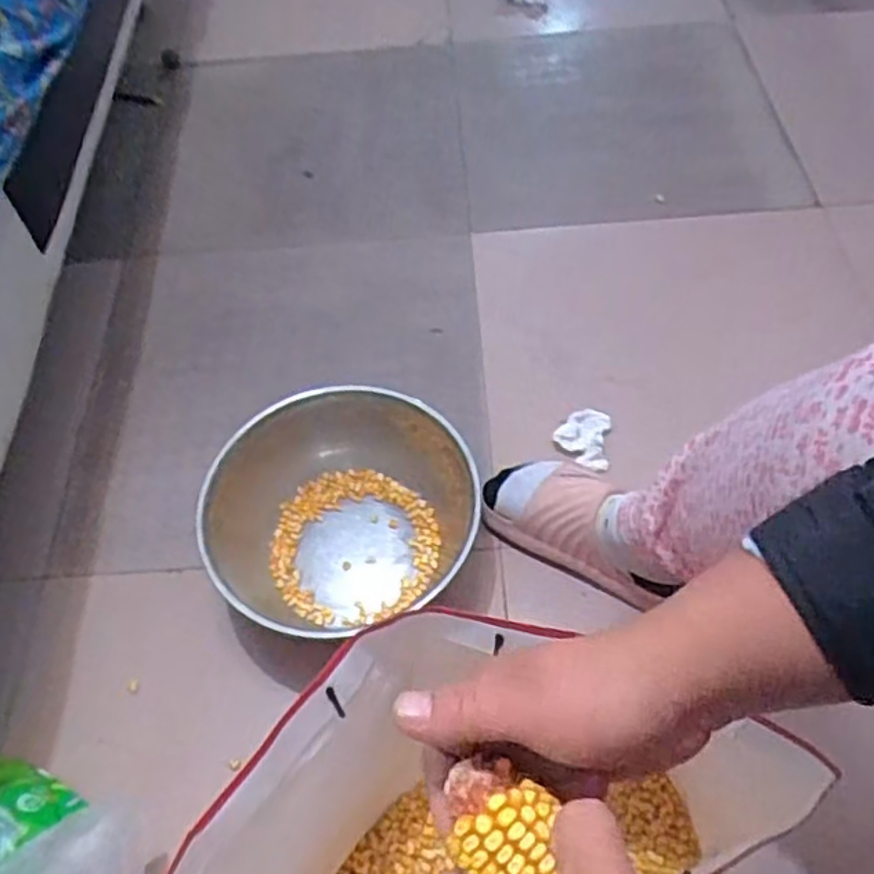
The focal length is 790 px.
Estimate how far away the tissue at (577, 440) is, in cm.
92.9
